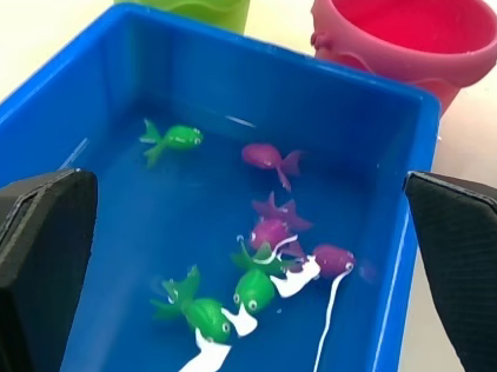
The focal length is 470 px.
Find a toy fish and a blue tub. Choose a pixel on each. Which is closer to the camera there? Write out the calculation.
Toy fish: pixel (254, 291), depth ≈ 21.6 cm
Blue tub: pixel (166, 68), depth ≈ 28.5 cm
Comparison: 21.6 < 28.5
Closer: toy fish
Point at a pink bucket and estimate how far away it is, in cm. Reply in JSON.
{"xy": [402, 24], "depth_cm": 33.0}
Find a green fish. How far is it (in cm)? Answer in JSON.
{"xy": [203, 312], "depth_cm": 20.8}
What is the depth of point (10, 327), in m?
0.060
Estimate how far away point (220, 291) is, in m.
0.226
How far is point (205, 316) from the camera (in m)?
0.207
